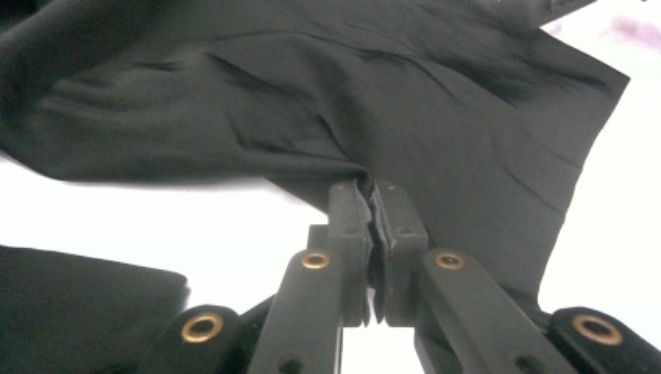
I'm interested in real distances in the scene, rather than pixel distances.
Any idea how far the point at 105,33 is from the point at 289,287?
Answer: 14.7 cm
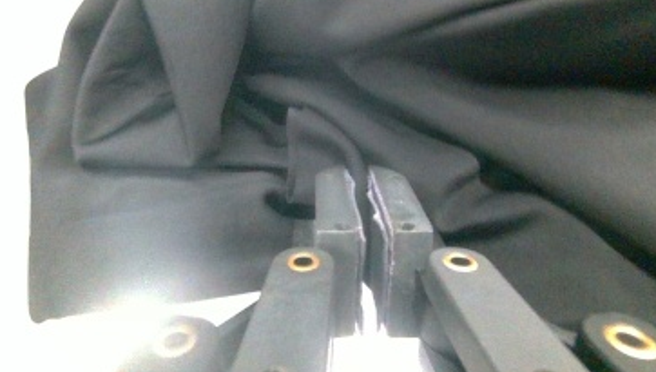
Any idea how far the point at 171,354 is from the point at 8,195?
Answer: 11.4 cm
